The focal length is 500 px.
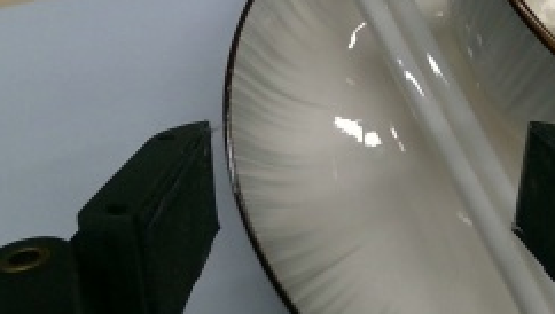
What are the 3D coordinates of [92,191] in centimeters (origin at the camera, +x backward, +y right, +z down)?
(-16.0, -5.6, 1.1)

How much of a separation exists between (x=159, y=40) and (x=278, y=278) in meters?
0.10

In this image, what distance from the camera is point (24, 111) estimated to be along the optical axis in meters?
0.17

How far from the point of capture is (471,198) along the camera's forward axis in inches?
5.62

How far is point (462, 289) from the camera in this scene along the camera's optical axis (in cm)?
13.7

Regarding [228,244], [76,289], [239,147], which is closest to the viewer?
[76,289]

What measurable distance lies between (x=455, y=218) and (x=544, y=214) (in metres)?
0.06

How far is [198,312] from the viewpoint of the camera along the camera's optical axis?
0.15 m

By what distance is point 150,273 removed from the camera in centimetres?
7.4

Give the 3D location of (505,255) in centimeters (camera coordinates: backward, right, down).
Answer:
(-13.6, 6.5, 2.8)

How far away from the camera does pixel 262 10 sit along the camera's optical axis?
145mm

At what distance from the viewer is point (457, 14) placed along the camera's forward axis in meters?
0.12

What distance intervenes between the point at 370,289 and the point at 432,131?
52 mm

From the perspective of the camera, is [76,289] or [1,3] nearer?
[76,289]

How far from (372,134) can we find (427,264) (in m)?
0.04

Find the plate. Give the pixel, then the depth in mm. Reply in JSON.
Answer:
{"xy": [331, 225], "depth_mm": 141}

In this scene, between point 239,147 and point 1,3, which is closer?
point 239,147

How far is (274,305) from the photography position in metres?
0.14
